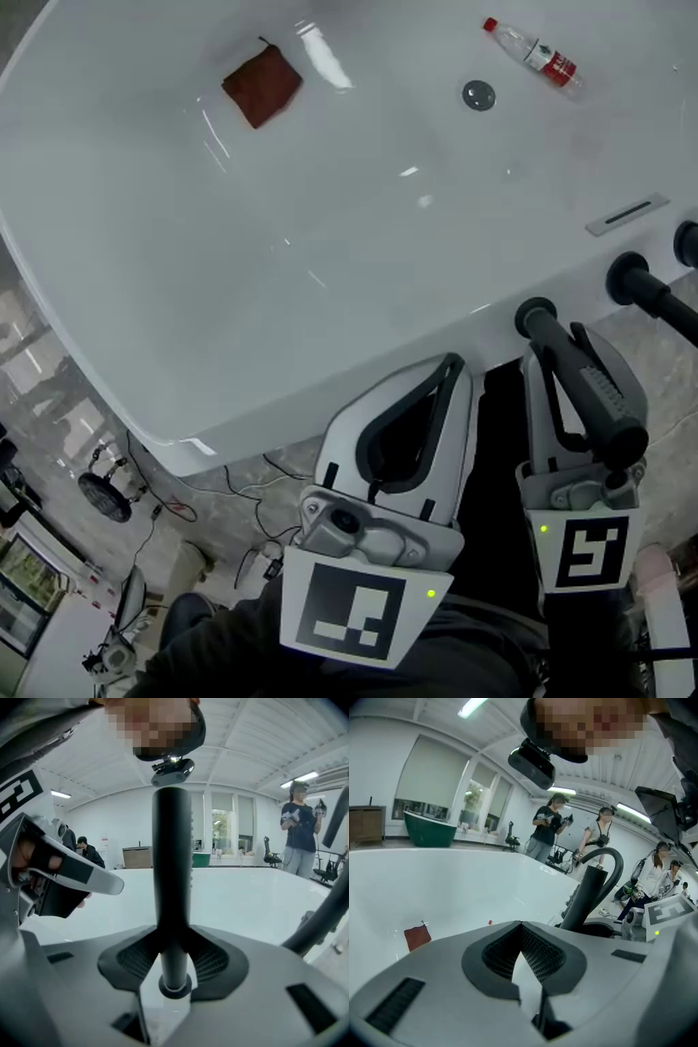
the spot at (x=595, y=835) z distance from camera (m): 1.08
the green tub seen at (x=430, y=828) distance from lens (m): 1.45
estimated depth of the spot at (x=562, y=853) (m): 3.51
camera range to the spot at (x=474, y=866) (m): 0.67
